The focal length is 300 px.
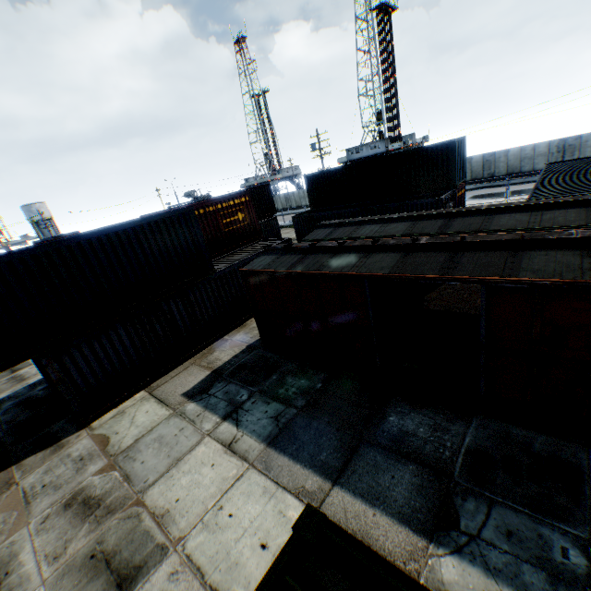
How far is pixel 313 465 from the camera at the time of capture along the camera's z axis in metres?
6.90

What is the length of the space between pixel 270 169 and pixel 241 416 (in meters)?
74.3

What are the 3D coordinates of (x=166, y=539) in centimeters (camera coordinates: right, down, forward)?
(-267, 506, 612)

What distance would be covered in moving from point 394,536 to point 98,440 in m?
9.03

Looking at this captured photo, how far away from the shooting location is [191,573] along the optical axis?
17.9 ft

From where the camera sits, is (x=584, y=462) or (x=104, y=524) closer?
(x=584, y=462)

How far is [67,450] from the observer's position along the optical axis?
9.31 meters

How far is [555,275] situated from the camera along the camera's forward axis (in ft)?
17.4

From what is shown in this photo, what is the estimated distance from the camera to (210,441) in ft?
27.2

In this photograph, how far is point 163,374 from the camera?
12.1m

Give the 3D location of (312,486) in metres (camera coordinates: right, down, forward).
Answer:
(0.37, 4.17, 6.46)

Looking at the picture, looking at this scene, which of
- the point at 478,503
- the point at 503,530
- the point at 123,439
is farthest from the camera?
the point at 123,439

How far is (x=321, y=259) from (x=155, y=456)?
24.4 ft

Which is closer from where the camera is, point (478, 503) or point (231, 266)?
point (478, 503)

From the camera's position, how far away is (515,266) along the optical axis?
5.89 m

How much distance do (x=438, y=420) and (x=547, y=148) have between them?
3914 cm

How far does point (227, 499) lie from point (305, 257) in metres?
6.94

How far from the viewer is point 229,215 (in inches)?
664

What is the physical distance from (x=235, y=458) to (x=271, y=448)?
930mm

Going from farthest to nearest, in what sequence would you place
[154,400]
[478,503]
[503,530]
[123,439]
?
[154,400], [123,439], [478,503], [503,530]

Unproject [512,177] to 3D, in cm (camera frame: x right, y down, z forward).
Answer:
(2555, -1383, 3472)

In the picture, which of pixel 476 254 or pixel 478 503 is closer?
pixel 478 503

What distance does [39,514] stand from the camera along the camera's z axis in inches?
290
